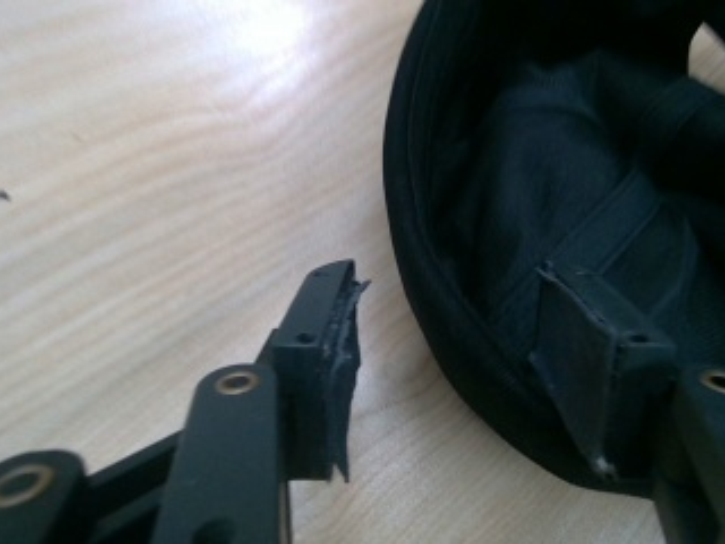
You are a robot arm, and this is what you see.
Of the spot at pixel (608, 257) and the spot at pixel (356, 483), which sits deeper in the scene?
Answer:
spot at pixel (608, 257)
What's the distance between the spot at pixel (495, 415) and the spot at pixel (608, 257), in millimetres? Just the number.
Answer:
80
the spot at pixel (186, 114) vs the spot at pixel (458, 431), which is further away
Answer:
spot at pixel (186, 114)
closer one? the spot at pixel (495, 415) / the spot at pixel (420, 468)
Answer:
spot at pixel (495, 415)
